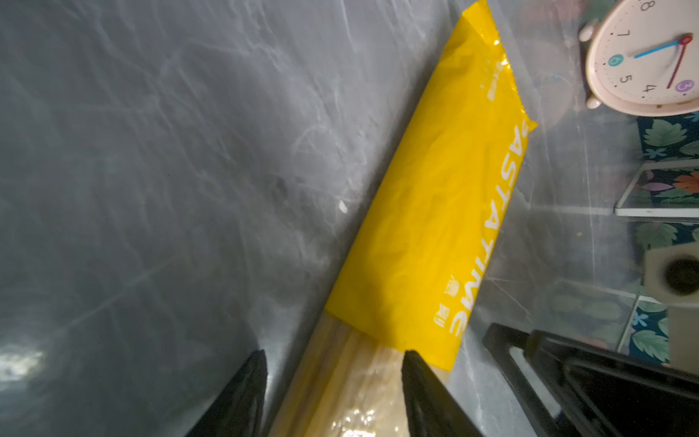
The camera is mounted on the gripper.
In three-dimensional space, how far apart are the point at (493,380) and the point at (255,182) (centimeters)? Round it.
About 24 centimeters
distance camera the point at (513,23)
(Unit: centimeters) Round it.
About 19 centimeters
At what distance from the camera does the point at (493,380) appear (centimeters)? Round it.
About 21 centimeters
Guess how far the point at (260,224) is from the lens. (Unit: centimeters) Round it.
About 9 centimeters
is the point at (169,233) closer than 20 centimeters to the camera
Yes
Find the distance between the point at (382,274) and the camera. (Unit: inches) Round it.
About 4 inches
